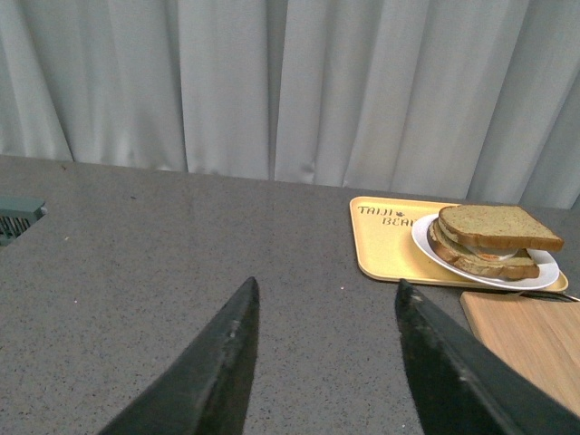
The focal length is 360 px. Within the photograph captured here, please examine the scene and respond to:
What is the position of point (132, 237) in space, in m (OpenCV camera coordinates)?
(-0.249, 0.024, 0.573)

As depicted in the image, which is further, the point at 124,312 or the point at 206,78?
the point at 206,78

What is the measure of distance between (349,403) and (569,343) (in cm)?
28.9

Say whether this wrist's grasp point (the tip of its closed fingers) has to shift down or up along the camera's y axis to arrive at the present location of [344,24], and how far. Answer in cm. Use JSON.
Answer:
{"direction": "up", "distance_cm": 34.5}

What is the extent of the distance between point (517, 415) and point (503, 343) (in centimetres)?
43.9

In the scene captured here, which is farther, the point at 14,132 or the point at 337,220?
the point at 14,132

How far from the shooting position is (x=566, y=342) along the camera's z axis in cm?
43.1

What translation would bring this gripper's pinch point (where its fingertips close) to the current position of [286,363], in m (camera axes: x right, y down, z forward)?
(-0.013, 0.134, 0.288)

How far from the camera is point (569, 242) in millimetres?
640

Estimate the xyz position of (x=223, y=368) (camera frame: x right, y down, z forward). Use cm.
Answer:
(-1.2, 2.7, 6.6)

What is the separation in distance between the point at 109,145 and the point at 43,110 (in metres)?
0.133

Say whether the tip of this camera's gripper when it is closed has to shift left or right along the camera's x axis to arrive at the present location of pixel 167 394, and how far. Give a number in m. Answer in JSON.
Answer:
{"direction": "left", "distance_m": 0.031}

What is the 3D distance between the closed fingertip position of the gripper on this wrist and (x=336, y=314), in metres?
0.370

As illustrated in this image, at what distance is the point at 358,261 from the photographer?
540 millimetres

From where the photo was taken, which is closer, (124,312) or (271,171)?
(124,312)

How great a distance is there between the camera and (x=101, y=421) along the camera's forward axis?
1.079 ft

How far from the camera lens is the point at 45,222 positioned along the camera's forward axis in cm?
59.7

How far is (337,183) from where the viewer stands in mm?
756

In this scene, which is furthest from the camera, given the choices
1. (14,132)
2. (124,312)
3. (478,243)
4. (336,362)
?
(14,132)

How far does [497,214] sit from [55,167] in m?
0.851

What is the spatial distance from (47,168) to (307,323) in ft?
2.187

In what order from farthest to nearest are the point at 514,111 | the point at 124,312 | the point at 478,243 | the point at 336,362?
the point at 514,111
the point at 478,243
the point at 124,312
the point at 336,362

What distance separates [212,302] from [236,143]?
0.370 metres

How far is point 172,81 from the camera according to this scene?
2.229ft

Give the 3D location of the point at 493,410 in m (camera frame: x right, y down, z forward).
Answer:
(0.034, 0.031, 0.060)

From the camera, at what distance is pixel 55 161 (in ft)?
2.597

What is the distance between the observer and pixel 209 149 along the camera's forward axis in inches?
29.18
